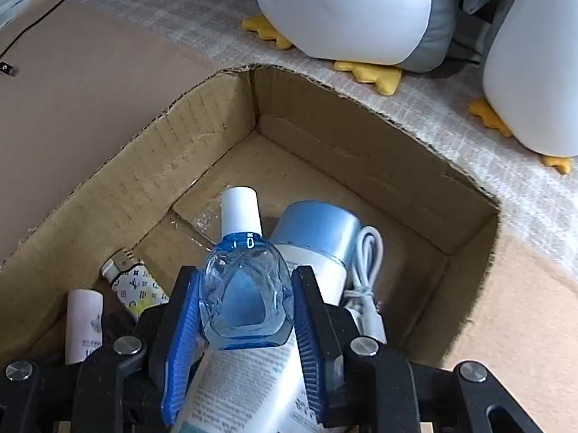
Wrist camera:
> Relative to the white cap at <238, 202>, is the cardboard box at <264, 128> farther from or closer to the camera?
farther
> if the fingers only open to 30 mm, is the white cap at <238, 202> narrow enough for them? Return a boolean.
true
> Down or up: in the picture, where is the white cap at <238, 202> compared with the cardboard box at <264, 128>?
down
